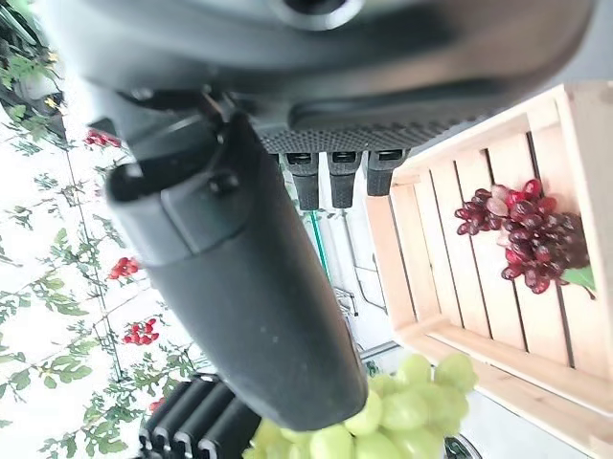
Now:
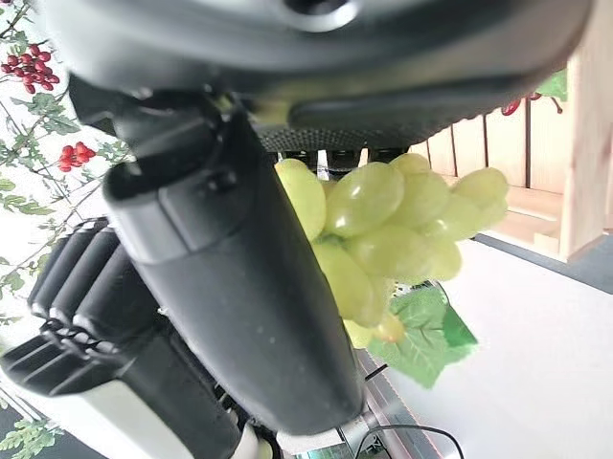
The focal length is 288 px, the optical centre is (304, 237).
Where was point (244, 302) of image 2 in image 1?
moved
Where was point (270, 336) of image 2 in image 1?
moved
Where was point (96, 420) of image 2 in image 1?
out of view
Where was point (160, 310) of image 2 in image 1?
out of view
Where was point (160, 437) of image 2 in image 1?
out of view
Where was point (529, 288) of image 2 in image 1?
out of view
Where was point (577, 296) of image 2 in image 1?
out of view
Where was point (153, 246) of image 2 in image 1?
on the gripper
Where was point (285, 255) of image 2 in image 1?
on the gripper
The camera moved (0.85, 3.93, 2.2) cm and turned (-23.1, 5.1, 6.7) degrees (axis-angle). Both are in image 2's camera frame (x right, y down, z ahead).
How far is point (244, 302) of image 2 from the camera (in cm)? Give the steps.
Same point in image 1: it moved, so can't triangulate
Depth: about 6.4 cm
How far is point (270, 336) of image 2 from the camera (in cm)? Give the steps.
Same point in image 1: it moved, so can't triangulate
Depth: about 6.8 cm
